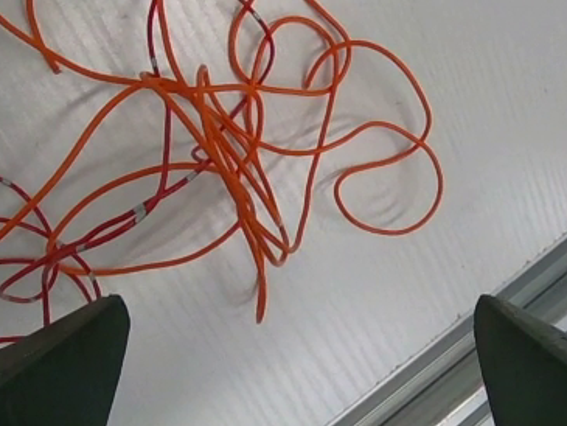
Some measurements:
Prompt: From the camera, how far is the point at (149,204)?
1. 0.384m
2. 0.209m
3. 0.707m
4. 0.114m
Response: 2

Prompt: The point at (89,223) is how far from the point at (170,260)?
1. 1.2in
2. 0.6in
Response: 1

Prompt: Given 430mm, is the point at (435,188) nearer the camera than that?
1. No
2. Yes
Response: 2

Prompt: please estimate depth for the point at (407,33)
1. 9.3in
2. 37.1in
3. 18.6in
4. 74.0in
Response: 1

